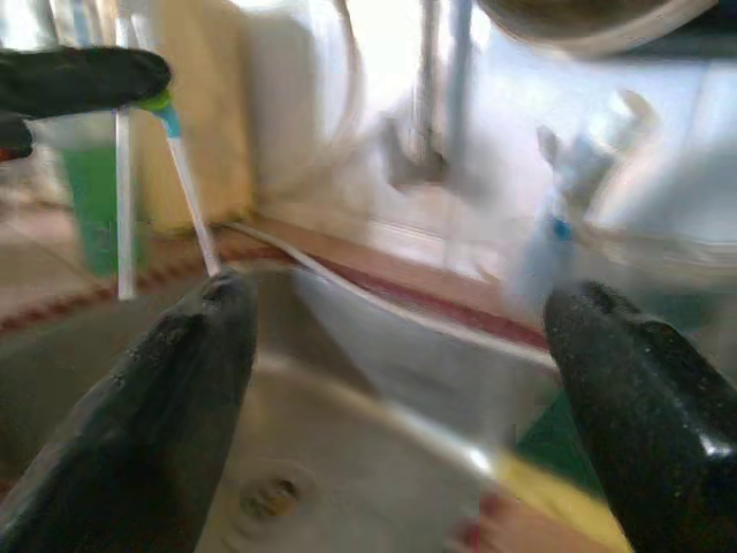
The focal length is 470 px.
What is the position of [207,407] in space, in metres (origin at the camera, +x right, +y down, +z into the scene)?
(-0.025, 0.021, 0.072)

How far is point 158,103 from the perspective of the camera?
0.874 ft

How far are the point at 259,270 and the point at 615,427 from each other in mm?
512

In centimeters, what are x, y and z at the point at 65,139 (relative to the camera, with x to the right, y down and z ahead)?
(-28.9, -12.2, 43.6)

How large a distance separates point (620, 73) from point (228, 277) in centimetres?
37.9

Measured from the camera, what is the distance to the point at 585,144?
314mm

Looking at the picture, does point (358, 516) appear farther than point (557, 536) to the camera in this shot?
Yes

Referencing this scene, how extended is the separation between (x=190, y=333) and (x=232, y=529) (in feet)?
1.328

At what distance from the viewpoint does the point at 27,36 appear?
0.638m

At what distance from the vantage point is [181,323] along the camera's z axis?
0.072 m

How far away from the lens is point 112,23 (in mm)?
470

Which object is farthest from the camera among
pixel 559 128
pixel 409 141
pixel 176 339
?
pixel 409 141

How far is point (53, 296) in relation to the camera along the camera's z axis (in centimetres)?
44.7

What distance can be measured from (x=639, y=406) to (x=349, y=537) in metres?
0.392

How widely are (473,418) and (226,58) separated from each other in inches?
19.93

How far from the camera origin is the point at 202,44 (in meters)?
0.541

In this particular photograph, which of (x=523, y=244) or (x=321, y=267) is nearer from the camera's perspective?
(x=523, y=244)

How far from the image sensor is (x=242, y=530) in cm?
39.9

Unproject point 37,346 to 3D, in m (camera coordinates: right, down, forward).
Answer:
(-0.297, 0.069, 0.411)

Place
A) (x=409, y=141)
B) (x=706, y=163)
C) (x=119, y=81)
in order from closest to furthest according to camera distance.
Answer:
(x=119, y=81)
(x=706, y=163)
(x=409, y=141)

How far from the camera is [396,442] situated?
0.481 meters

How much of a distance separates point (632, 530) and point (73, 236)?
0.688 metres

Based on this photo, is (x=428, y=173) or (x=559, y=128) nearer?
(x=559, y=128)
